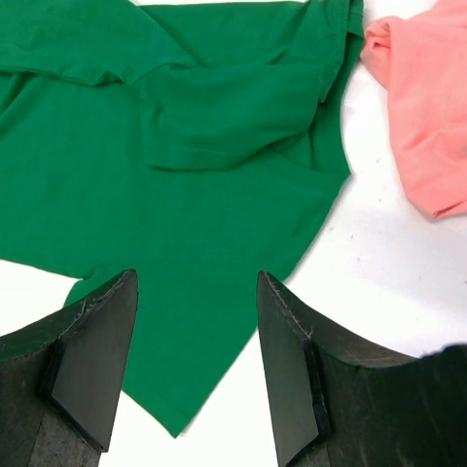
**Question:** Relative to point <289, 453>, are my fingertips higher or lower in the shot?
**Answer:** In the shot, the fingertips appear higher than point <289, 453>.

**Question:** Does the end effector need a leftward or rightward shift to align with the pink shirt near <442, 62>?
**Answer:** That's right.

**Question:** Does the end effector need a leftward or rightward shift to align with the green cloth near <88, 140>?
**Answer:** That's left.

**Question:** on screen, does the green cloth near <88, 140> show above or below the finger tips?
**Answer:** The green cloth near <88, 140> appears above the finger tips in the 2D image.

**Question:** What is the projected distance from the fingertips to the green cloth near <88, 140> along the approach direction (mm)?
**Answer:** Looks like 248 millimeters.

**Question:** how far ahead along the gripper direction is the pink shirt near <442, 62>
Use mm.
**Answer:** Around 251 millimeters forward.

